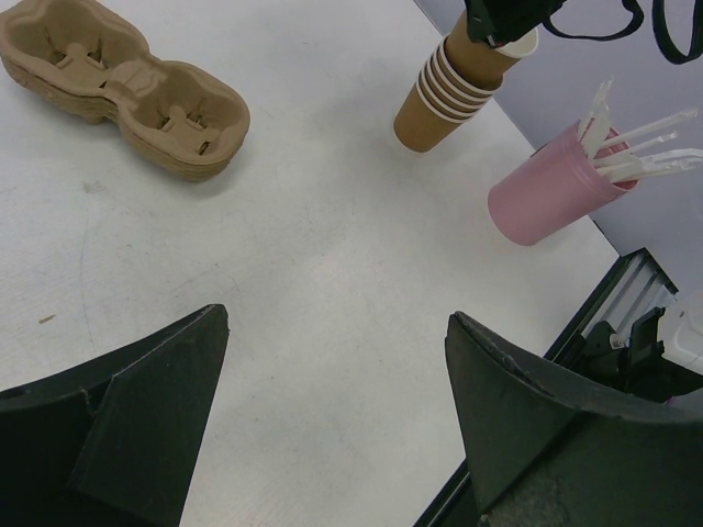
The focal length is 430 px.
Query: Please report the distance between the lens and pixel (612, 94). (Unit: centimeters) Round it. Answer in a sentence.
Result: I'd estimate 66 cm.
Query: Please report the distance between the lens and pixel (660, 220). (Unit: centimeters) Round it. Answer in a sentence.
Result: I'd estimate 70 cm.
Query: Please report the distance between the lens and pixel (650, 217). (Unit: centimeters) Round it. Answer in a sentence.
Result: I'd estimate 71 cm.
